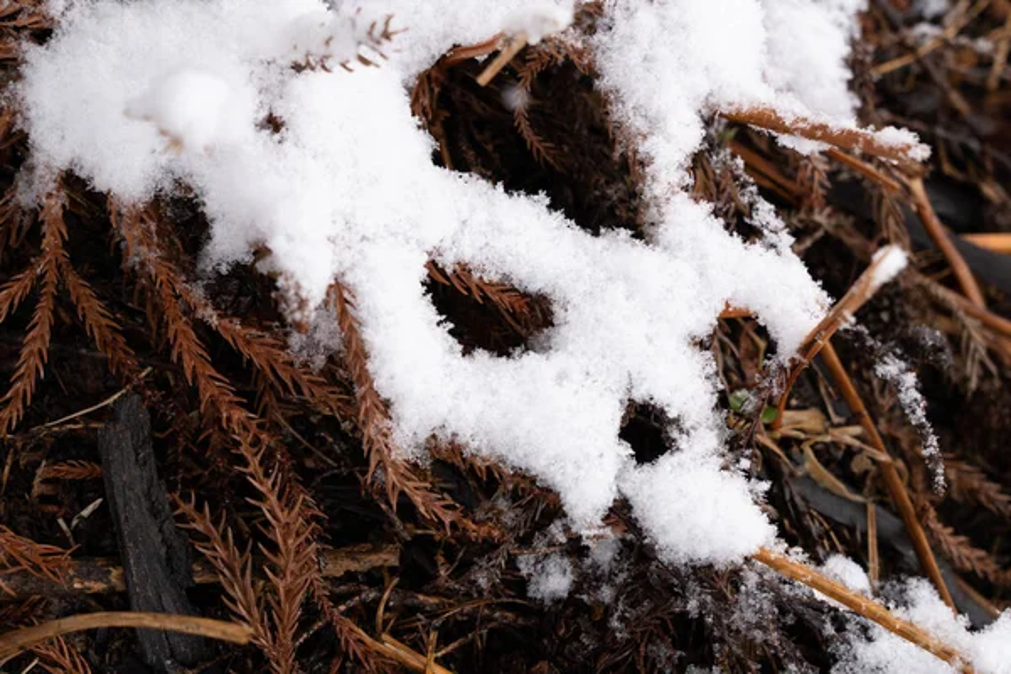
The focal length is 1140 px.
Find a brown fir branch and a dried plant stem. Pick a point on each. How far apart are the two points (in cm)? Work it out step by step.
Brown fir branch: pixel (381, 422), depth ≈ 34.0 cm
Dried plant stem: pixel (887, 472), depth ≈ 42.7 cm
Difference across the image ≈ 18.2 cm
Depth difference = 42.7 - 34.0 = 8.7 cm
Total distance = sqrt(difference across the image^2 + depth difference^2) = sqrt(18.2^2 + 8.7^2) = 20.2 cm
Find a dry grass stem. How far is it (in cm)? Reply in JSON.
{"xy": [826, 133], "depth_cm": 38.3}
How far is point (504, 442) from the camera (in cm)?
35.6
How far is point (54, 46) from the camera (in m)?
0.350
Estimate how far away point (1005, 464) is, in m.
0.462
